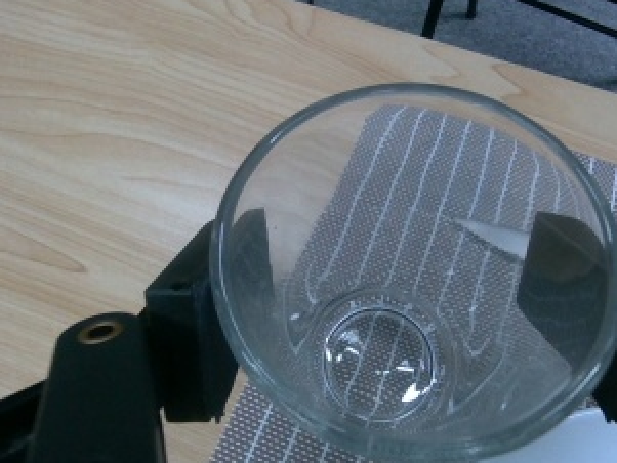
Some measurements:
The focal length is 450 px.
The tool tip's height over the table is 0.082 metres.
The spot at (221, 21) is 0.000 metres above the table.
